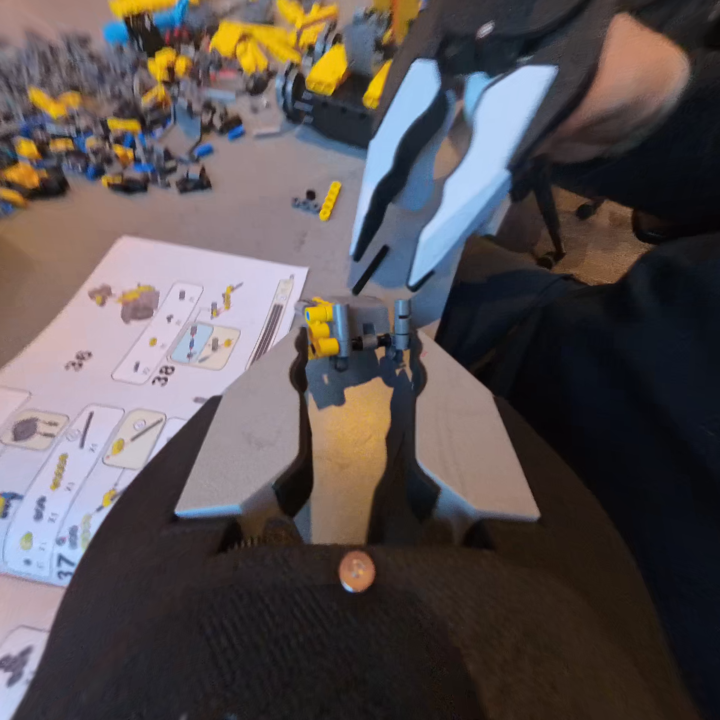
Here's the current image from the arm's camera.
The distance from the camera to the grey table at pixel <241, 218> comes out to 217 mm.
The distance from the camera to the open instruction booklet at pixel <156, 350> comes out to 164 mm.
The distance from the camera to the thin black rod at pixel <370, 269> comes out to 201 mm.
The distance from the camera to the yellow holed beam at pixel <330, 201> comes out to 229 mm.
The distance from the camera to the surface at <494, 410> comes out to 87 mm.
